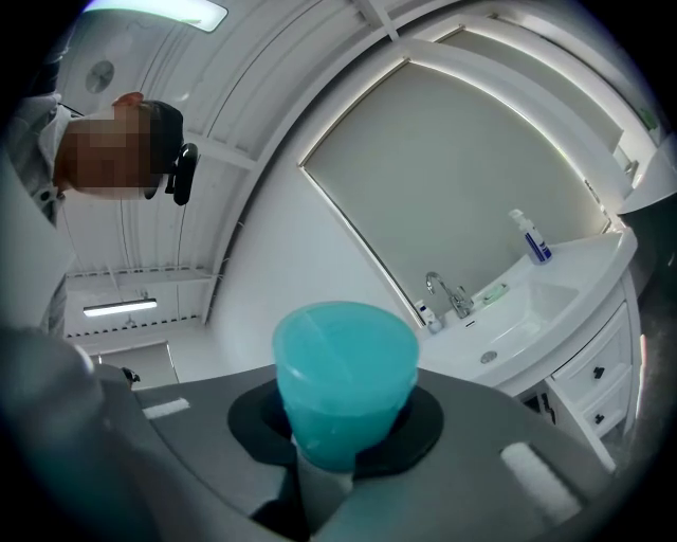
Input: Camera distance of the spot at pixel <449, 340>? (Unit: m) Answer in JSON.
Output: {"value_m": 0.511}
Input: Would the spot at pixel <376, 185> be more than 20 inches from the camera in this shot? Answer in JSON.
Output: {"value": true}
